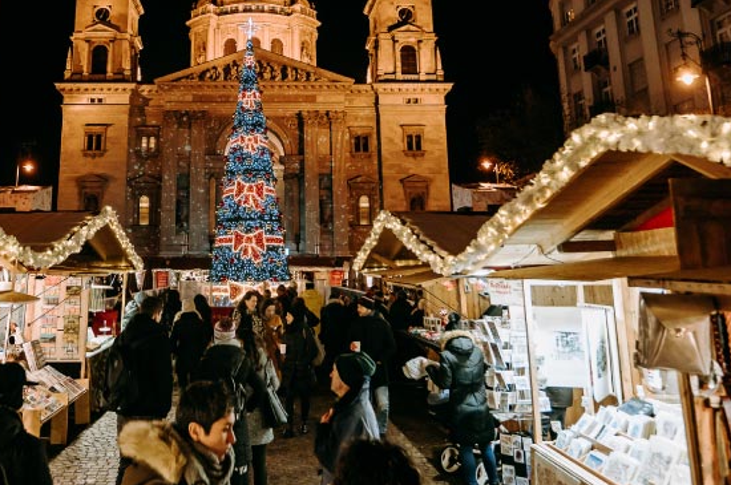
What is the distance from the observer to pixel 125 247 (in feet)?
38.4

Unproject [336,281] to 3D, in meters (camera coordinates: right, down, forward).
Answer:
(-1.74, 1.74, 33.42)

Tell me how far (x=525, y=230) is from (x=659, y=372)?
1.58 meters

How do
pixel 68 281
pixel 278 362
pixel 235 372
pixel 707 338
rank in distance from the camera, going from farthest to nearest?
1. pixel 278 362
2. pixel 68 281
3. pixel 235 372
4. pixel 707 338

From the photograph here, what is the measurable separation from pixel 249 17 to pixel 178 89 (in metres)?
10.7

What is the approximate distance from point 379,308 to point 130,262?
534cm

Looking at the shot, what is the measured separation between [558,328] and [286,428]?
5138mm

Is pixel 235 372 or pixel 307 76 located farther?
pixel 307 76

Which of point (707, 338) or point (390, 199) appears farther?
point (390, 199)

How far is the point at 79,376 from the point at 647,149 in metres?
9.62

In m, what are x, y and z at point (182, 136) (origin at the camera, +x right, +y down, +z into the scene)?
(-11.28, -6.50, 37.72)

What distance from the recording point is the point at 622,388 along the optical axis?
684 centimetres

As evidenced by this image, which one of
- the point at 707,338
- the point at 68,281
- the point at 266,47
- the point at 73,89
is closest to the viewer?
the point at 707,338

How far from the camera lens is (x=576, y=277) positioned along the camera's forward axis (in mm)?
4911

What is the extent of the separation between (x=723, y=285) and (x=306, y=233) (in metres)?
35.6

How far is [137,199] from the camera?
122 ft

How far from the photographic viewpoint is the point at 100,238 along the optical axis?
415 inches

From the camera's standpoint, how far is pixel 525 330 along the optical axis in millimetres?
7253

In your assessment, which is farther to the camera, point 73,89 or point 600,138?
point 73,89

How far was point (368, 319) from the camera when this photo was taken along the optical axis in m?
8.23

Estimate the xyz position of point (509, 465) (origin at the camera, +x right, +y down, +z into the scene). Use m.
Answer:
(1.49, 2.41, 8.13)

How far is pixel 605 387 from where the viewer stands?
706cm

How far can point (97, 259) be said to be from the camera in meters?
11.3
